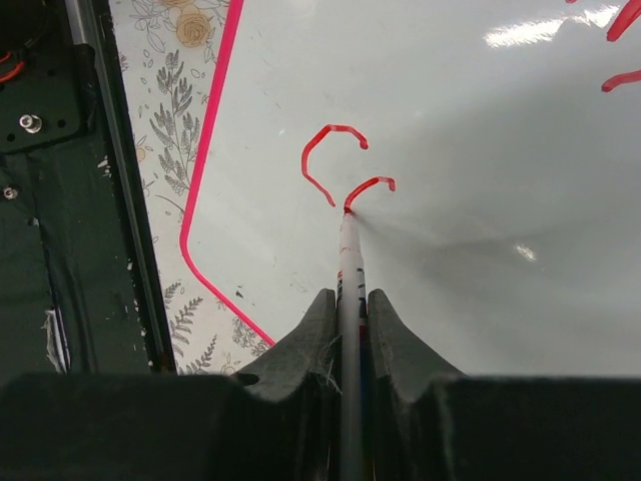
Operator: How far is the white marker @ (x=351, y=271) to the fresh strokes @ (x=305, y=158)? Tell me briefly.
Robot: It's about 2.9 inches.
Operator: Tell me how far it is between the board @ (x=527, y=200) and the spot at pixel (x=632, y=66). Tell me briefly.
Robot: About 2.0 inches apart.
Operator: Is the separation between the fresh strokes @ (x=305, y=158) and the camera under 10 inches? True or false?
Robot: True.
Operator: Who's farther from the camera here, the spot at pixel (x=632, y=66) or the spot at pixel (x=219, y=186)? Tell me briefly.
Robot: The spot at pixel (x=219, y=186), I'd say.
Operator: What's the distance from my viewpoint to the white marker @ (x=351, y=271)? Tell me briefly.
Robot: I'd say 5.8 inches.
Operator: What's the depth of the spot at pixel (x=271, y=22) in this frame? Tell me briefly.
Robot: The spot at pixel (x=271, y=22) sits about 7.0 inches away.
